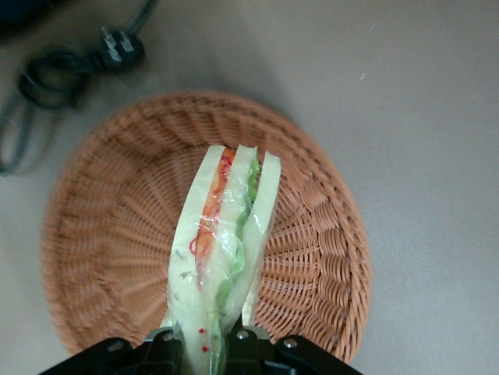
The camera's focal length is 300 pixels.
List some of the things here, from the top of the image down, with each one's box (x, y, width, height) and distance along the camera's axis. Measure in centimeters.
1. black power plug cable: [0, 0, 157, 176]; 29.9 cm
2. brown wicker basket: [42, 91, 329, 271]; 29.0 cm

